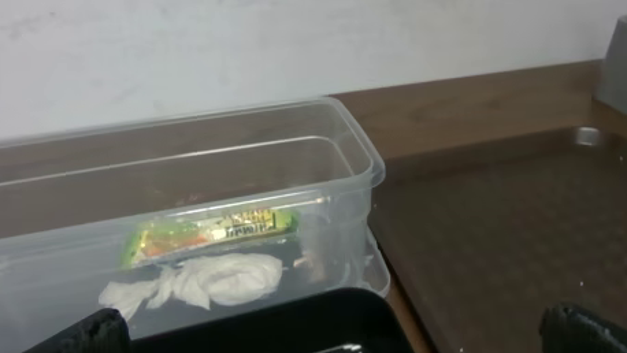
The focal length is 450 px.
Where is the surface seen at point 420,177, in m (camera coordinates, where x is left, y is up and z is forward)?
(-0.104, -0.001, 0.425)

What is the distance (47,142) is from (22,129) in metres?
0.296

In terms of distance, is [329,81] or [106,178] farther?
[329,81]

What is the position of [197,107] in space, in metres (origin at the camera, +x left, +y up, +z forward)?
(0.153, 0.092, 0.596)

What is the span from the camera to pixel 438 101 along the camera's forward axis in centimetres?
58.1

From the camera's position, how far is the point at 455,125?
0.522 m

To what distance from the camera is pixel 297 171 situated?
377 mm

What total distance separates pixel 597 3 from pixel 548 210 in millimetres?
443

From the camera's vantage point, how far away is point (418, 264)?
32.9 cm

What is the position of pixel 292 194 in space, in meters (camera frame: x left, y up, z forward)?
(0.011, -0.010, 0.246)

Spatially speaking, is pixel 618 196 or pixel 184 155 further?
pixel 618 196

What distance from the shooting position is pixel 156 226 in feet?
0.783

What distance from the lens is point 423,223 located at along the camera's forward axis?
1.209ft

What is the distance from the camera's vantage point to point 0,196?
33.7 cm

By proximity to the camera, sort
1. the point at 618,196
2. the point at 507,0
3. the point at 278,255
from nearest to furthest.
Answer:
the point at 278,255, the point at 618,196, the point at 507,0

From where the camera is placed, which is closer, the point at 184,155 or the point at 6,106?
the point at 184,155

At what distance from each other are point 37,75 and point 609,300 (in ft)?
2.031

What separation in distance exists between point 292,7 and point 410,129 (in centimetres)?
21.3

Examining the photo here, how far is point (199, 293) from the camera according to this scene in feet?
0.939

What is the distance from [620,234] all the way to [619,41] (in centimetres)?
29.9

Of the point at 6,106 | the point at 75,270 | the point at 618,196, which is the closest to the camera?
the point at 75,270

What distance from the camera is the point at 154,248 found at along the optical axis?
24.9 centimetres

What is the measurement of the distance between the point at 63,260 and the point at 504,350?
255 millimetres
